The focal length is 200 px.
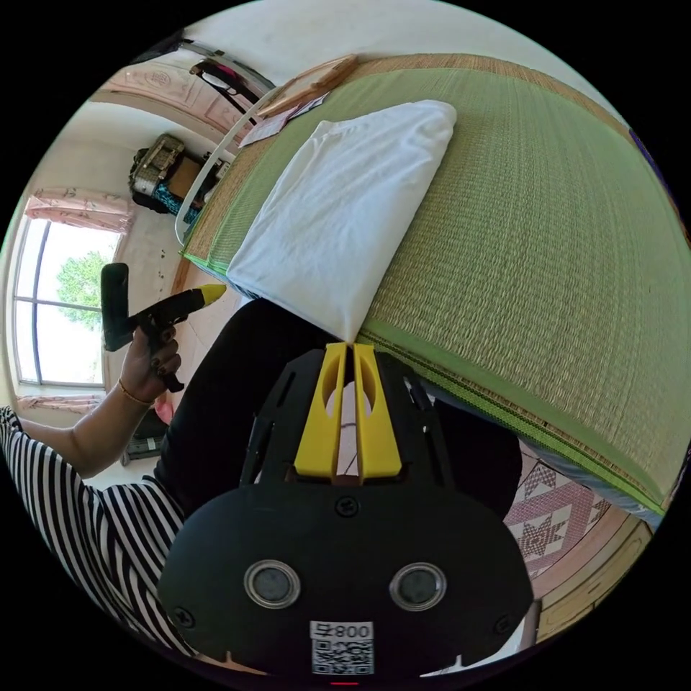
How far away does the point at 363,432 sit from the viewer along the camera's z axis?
0.233 feet

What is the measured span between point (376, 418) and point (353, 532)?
43 mm

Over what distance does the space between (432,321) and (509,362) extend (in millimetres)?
72

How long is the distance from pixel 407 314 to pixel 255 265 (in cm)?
22.6

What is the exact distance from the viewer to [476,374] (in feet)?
0.46

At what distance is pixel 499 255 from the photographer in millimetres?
136

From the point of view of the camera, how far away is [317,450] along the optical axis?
6.5 cm

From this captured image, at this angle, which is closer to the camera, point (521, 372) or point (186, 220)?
point (521, 372)

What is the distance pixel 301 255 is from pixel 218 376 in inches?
7.29

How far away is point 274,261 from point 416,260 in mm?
180

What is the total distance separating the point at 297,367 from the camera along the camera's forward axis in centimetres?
9.8

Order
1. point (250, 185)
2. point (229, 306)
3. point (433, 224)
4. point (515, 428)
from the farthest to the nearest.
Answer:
1. point (229, 306)
2. point (250, 185)
3. point (433, 224)
4. point (515, 428)

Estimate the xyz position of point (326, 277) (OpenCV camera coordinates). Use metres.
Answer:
(-0.022, -0.079, 0.204)

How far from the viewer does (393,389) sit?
87 mm

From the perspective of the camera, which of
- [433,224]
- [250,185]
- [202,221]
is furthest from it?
[202,221]

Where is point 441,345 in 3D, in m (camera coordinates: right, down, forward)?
(0.077, -0.007, 0.156)

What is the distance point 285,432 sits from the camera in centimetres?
7.0

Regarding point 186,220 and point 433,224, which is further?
point 186,220

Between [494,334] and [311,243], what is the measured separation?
8.43 inches

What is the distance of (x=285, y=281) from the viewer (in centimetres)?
23.1

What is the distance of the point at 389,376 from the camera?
0.09 m

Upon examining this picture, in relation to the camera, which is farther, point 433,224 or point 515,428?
point 433,224

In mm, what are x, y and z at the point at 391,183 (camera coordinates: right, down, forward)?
(49, -191, 179)
